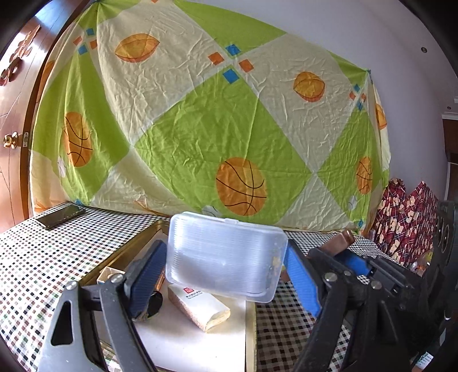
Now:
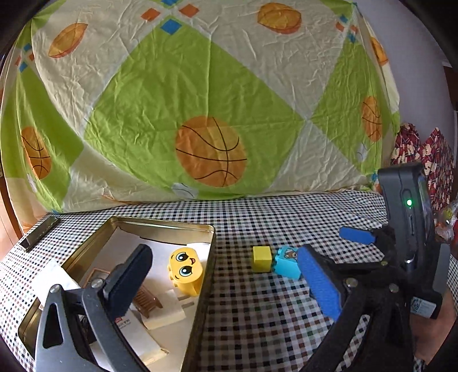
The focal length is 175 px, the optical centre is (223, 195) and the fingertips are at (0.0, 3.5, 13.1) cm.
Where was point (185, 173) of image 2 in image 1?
[218, 199]
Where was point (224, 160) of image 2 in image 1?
[250, 195]
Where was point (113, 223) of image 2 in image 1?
[159, 225]
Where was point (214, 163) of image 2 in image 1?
[242, 196]
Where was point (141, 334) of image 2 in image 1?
[210, 300]
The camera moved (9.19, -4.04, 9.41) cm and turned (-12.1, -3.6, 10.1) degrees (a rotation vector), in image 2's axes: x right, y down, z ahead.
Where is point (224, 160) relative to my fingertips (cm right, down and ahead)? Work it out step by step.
Match in image 1: (250, 195)
Lens distortion: small
Corrected for the turn = (250, 195) rotated by (12.1, 3.6, -10.1) degrees = (258, 151)
Shift in x = 258 - 224 = 34 px
Pixels from centre = 258 - 223 = 35 px
Depth = (focal length * move right - pixels from centre * move ahead) / shift = (175 * 9.19 - 35 * 9.41) / 34 = (1608.25 - 329.35) / 34 = 1278.9 / 34 = 37.6 cm
Right of the camera = (x - centre x) * depth / focal length = (224 - 223) * 37.6 / 175 = 0.2 cm
Down from the camera = (y - centre y) * depth / focal length = (160 - 195) * 37.6 / 175 = -7.5 cm
Offset = (right, down, depth) - fingertips = (0.2, -7.5, 37.6) - (0.0, 3.5, 13.1) = (0.2, -11.0, 24.5) cm
Between the fingers? no
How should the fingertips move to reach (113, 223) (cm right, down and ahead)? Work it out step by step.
Match in image 1: (159, 225)
Lens distortion: too large to triangulate
Depth by eye ~ 26.9 cm
Right of the camera ~ -20.1 cm
Down from the camera ~ 5.1 cm
Offset = (right, down, depth) - fingertips = (-20.1, 5.1, 26.9) - (0.0, 3.5, 13.1) = (-20.1, 1.6, 13.8) cm
Between the fingers? no
